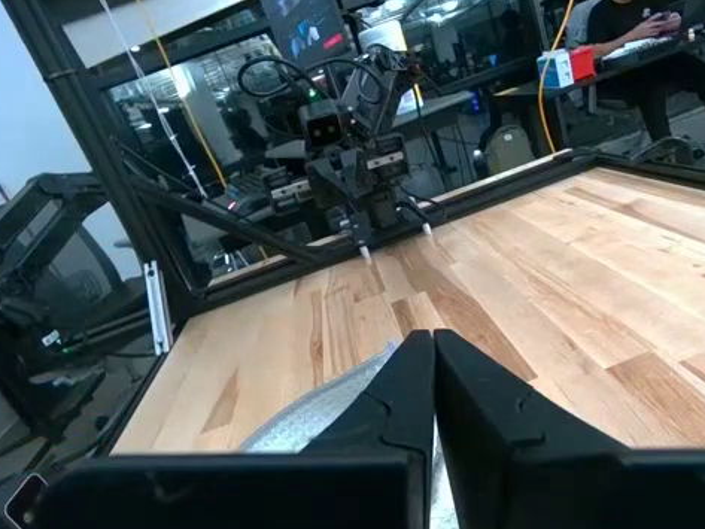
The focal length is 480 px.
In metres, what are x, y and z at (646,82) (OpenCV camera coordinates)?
(1.437, -0.890, 2.254)

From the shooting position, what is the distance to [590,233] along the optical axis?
583 millimetres

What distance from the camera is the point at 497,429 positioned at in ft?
0.201

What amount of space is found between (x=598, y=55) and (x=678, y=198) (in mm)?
1832

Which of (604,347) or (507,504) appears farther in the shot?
(604,347)

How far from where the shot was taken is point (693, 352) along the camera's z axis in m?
0.327

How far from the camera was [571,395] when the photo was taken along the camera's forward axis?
334 millimetres

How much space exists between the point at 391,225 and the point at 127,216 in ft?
1.356

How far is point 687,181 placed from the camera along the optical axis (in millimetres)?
620

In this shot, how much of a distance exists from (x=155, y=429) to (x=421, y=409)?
1.703 ft

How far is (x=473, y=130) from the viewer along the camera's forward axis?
2.887 meters

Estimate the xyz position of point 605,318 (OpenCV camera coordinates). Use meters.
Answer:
(0.221, 0.047, 0.406)

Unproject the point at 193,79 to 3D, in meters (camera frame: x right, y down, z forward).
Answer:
(-0.857, -1.000, 2.673)

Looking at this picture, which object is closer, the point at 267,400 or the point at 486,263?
the point at 267,400

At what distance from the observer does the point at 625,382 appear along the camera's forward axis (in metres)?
0.326

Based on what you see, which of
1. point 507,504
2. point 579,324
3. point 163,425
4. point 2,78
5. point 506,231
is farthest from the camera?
point 2,78

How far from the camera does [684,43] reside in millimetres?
1991

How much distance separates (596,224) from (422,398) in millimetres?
623

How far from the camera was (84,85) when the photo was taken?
0.726 m

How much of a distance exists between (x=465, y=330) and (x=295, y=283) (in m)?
0.417

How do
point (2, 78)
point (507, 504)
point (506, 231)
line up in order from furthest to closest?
point (2, 78) > point (506, 231) > point (507, 504)

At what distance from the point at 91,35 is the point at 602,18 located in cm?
246.3

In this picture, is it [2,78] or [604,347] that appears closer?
[604,347]
